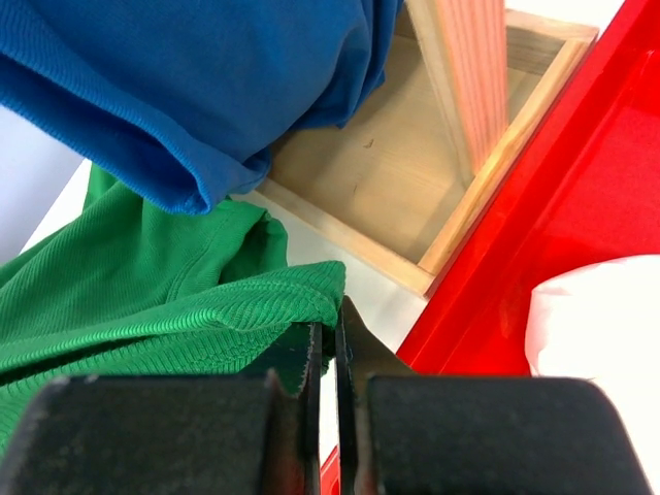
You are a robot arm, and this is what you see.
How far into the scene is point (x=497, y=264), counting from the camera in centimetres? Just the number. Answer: 28.5
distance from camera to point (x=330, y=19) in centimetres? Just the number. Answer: 23.4
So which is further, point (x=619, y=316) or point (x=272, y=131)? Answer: point (x=272, y=131)
